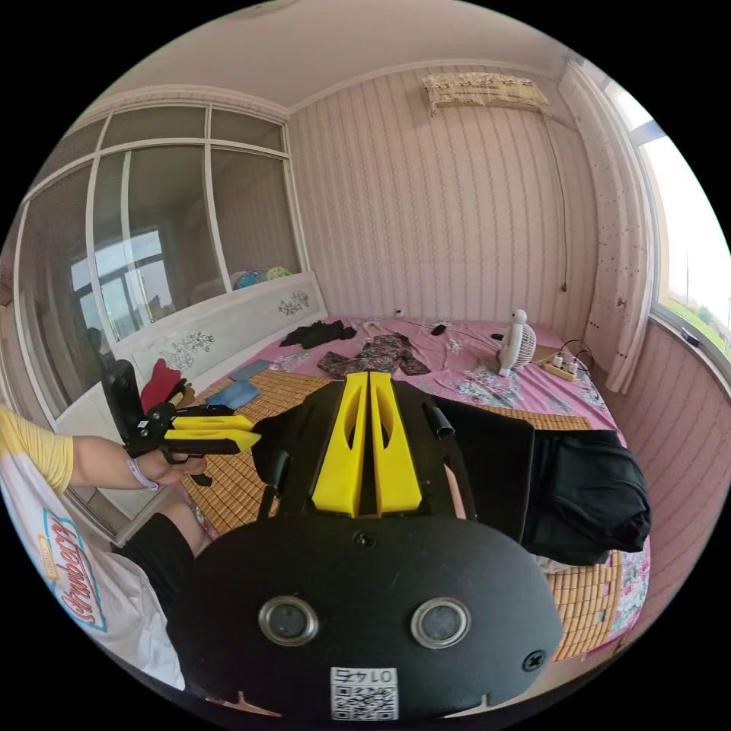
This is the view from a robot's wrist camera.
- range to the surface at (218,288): 1.29 metres
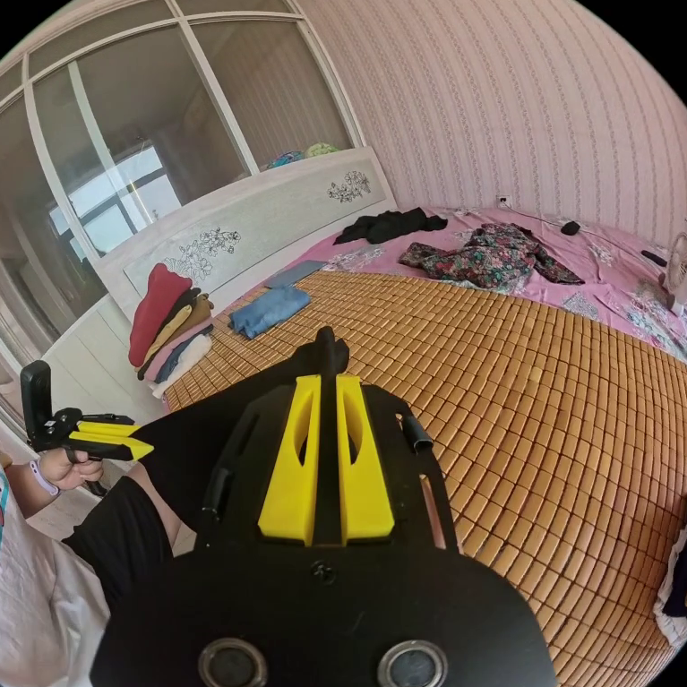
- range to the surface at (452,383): 0.43 metres
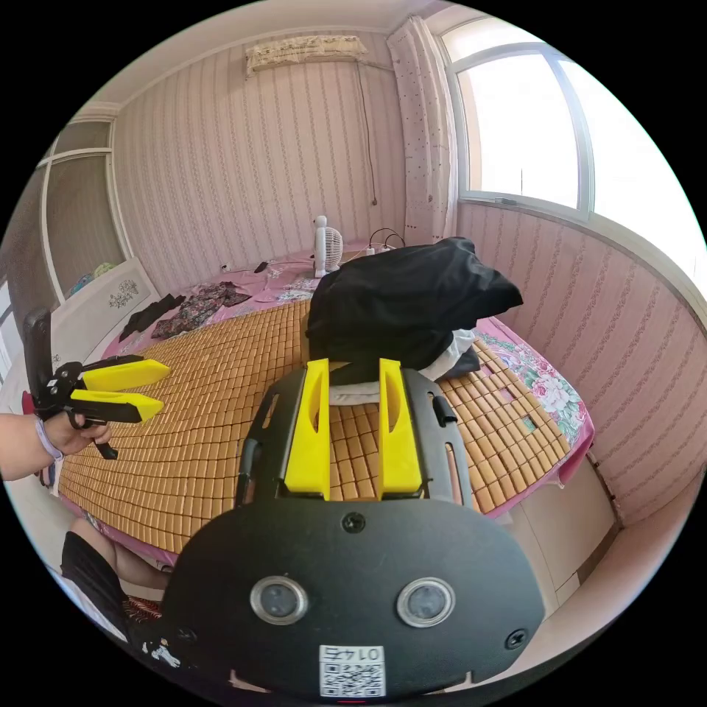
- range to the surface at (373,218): 1.64 metres
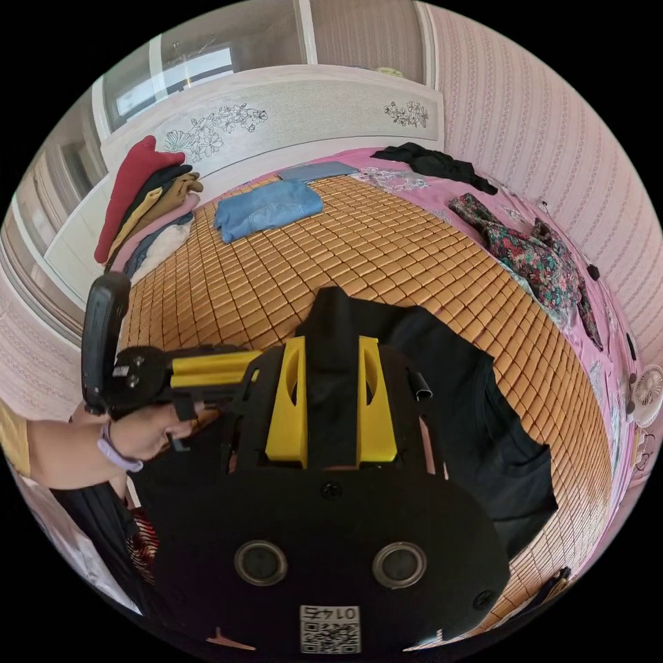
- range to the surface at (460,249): 0.33 metres
